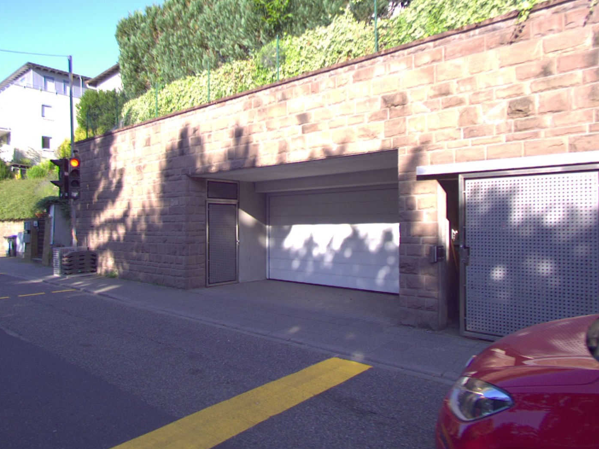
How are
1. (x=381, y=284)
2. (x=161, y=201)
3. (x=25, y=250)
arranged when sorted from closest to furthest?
(x=381, y=284) → (x=161, y=201) → (x=25, y=250)

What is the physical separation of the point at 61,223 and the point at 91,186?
11.1ft

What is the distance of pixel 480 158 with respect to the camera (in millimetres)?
5331

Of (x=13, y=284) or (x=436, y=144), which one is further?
(x=13, y=284)

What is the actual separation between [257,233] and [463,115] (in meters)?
6.39

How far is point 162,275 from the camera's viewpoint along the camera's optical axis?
9.77 m

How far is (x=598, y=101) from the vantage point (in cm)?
472

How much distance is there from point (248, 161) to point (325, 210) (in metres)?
2.63

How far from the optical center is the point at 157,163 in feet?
32.4

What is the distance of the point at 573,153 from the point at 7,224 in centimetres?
2173

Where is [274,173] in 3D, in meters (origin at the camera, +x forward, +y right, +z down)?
(9.25, -0.55, -1.07)

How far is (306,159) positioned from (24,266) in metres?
11.9

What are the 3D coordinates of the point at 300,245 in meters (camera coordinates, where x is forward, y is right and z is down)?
(10.33, 0.01, 0.49)

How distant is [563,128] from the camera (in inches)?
191

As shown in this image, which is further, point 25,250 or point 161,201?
point 25,250

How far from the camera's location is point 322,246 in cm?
992

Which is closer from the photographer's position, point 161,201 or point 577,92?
point 577,92

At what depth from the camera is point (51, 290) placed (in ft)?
30.5

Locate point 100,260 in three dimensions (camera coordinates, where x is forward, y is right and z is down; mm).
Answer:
(11651, -5568, 998)

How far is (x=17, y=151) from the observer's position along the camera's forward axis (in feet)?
118

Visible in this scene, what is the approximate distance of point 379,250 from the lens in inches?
354

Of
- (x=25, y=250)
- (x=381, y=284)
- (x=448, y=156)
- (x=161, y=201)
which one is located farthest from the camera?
(x=25, y=250)

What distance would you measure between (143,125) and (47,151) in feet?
112
